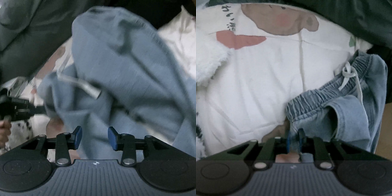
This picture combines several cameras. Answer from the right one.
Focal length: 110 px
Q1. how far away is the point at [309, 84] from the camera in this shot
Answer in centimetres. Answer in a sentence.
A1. Seen from the camera, the point at [309, 84] lies at a depth of 23.4cm.

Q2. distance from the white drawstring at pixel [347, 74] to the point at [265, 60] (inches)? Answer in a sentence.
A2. The distance of the white drawstring at pixel [347, 74] from the point at [265, 60] is about 7.2in.

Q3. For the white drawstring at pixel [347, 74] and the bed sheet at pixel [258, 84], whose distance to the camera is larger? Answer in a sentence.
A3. Between the white drawstring at pixel [347, 74] and the bed sheet at pixel [258, 84], the one lying at greater depth is the white drawstring.

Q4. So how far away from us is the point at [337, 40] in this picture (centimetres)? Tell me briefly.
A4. The point at [337, 40] sits 29.4cm from the camera.

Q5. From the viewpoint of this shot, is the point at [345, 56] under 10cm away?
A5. no

